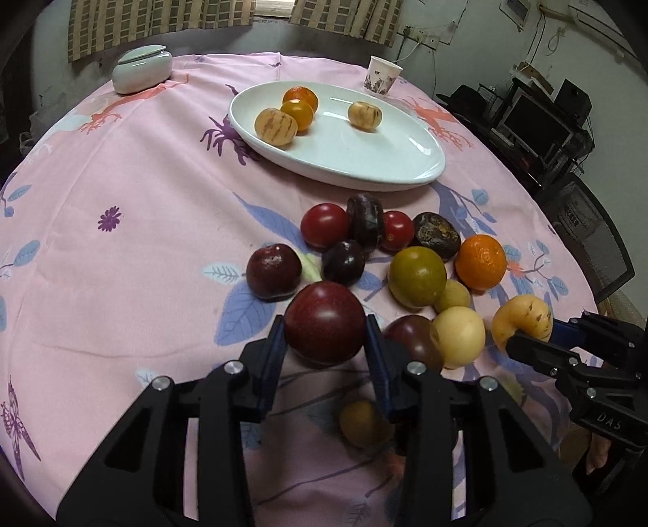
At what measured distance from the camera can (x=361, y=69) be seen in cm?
56.0

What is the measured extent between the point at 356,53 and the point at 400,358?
1286 mm

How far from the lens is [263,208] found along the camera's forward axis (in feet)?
0.593

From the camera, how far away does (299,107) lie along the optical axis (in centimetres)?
22.7

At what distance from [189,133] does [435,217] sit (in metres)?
0.264

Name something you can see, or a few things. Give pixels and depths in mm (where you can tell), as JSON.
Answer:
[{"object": "lidded pale-green jar", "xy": [142, 69]}, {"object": "white oval plate", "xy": [385, 150], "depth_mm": 275}, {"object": "pink flowered cloth", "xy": [142, 243], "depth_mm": 141}, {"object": "black chair", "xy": [583, 227]}, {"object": "dark red plum", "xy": [324, 320], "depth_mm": 101}, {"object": "paper cup", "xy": [383, 77], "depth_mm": 396}]

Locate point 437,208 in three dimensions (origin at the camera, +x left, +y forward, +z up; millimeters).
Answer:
(-117, 236, 51)

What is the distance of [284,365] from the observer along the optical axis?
121 mm

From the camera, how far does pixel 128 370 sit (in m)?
0.094

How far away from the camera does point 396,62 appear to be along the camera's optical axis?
922 millimetres

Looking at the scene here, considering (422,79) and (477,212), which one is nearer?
(477,212)

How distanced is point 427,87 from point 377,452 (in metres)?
1.521

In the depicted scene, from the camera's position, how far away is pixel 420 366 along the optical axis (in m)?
0.077

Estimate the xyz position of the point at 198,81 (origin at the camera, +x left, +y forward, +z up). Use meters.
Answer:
(0.228, 0.326, 0.320)

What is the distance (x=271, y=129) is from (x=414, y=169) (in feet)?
0.529

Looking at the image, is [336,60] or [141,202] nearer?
[141,202]

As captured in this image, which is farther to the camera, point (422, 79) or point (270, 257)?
point (422, 79)

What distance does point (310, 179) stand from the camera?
0.209 m
